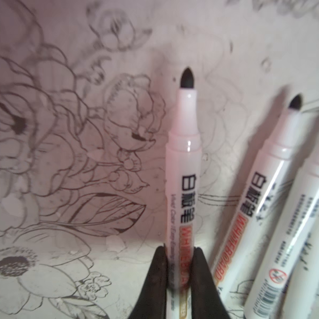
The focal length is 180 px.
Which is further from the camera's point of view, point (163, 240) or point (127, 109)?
point (163, 240)

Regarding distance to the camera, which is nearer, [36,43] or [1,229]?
[36,43]

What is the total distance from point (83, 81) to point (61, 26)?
0.02 m

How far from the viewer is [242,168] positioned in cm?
8.6

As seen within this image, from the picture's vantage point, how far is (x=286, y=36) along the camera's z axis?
0.214ft

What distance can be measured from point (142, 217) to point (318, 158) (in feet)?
0.30

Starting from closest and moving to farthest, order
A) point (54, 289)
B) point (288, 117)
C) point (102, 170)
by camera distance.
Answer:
point (288, 117), point (102, 170), point (54, 289)

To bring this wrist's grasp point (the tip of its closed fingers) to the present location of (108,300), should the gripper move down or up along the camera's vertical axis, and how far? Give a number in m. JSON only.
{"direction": "down", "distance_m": 0.039}

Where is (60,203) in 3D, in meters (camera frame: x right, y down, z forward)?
(-0.051, 0.022, 0.102)

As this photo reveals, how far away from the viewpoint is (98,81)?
7.9 cm

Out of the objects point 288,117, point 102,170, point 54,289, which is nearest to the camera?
point 288,117

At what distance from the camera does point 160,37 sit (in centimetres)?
7.1

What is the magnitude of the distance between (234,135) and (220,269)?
0.07 meters

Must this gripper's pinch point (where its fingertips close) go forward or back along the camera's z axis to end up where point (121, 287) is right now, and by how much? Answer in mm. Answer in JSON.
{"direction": "forward", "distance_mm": 25}

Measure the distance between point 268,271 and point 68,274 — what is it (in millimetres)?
120

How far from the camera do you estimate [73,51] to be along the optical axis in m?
0.08

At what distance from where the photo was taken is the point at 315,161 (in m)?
0.07

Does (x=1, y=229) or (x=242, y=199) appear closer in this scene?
(x=242, y=199)

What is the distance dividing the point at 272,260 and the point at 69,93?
129mm

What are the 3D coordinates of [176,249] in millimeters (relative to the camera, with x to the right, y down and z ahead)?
(8, 36, 76)

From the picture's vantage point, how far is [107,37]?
7.3 centimetres

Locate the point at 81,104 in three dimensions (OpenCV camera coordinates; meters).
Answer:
(-0.033, -0.023, 0.083)

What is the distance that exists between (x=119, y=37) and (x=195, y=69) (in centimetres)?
3.2

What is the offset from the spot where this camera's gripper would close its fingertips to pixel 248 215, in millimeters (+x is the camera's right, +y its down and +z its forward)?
(34, -22, -9)

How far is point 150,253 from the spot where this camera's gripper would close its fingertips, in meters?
0.02

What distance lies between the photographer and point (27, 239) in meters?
0.11

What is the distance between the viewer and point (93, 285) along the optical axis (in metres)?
0.12
